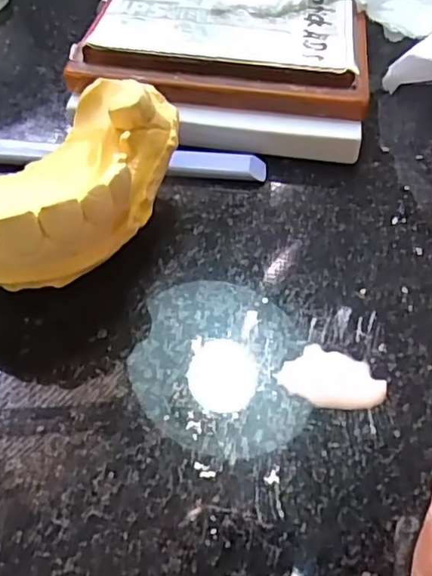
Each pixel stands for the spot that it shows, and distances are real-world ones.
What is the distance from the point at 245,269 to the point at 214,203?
0.084 feet

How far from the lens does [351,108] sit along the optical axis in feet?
0.58

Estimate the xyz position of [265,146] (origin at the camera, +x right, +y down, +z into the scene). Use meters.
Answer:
(0.016, -0.045, 0.183)

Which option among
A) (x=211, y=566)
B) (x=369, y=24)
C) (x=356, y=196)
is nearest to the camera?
(x=211, y=566)

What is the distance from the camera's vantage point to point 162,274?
16.1 centimetres

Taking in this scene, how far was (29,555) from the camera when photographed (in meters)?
0.12

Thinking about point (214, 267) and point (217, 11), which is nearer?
point (214, 267)

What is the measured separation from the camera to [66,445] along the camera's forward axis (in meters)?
0.14

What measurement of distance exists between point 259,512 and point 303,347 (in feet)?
0.13

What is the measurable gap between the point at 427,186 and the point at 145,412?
108mm

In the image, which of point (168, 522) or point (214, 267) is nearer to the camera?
point (168, 522)

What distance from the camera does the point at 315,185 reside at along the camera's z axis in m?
0.18

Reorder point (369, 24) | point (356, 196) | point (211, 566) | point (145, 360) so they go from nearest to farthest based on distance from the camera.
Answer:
1. point (211, 566)
2. point (145, 360)
3. point (356, 196)
4. point (369, 24)

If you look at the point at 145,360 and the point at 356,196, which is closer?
the point at 145,360

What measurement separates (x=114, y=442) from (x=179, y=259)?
2.01 inches

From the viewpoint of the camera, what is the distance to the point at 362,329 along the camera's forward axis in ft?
0.49

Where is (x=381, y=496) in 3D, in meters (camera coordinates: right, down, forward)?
(0.034, 0.042, 0.128)

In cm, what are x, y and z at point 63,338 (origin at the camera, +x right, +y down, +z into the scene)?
(-3.7, 1.2, 15.0)

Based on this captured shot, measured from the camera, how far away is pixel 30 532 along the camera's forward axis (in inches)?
4.93

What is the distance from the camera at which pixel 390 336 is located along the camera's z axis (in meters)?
0.15

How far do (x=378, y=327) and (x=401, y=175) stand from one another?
2.26 inches

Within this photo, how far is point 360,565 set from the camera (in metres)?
0.12
